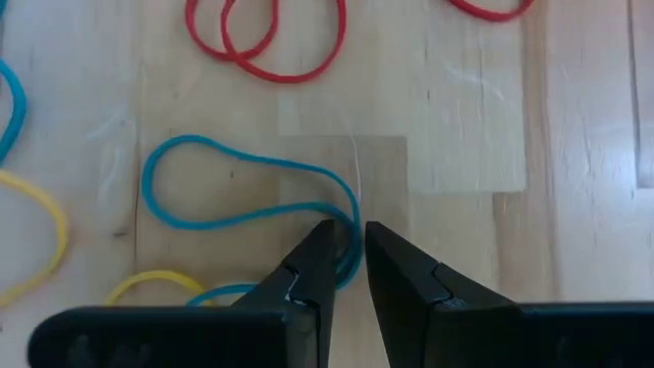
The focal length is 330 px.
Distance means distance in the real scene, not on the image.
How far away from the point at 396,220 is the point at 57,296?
10.9 centimetres

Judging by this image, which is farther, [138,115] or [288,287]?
[138,115]

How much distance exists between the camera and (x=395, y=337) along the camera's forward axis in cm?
7.9

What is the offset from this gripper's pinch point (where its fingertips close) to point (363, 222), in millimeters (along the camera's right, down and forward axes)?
(2, -5, 3)

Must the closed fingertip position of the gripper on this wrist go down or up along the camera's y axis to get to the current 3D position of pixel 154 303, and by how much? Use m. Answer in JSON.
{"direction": "down", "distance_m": 0.020}

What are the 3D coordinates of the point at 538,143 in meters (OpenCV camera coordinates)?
(0.076, -0.014, 0.119)

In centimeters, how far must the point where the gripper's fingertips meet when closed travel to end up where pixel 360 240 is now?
0.3

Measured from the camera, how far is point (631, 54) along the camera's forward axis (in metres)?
0.12

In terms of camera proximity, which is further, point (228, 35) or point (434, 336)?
point (228, 35)

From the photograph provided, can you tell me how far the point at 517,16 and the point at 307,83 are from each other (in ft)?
0.27

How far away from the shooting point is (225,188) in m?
0.11

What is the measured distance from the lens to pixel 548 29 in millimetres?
120

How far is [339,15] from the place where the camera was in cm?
11.3

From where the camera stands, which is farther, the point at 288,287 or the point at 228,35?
the point at 228,35

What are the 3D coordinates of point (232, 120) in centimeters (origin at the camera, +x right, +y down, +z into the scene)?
(-3.0, -2.0, 10.8)

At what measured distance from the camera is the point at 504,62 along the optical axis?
0.388 feet

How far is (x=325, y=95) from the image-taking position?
11.2 centimetres

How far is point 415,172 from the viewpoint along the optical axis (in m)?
0.11

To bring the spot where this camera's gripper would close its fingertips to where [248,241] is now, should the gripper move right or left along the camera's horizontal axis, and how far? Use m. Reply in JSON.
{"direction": "left", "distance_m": 0.035}

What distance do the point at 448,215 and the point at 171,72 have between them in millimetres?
103

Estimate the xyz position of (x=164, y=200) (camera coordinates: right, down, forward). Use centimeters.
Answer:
(-5.1, 0.6, 10.6)

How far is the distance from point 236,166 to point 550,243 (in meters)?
0.11

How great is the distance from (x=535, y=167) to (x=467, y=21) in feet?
0.19

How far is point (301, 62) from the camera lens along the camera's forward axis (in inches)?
4.38

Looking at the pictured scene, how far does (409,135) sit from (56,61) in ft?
0.38
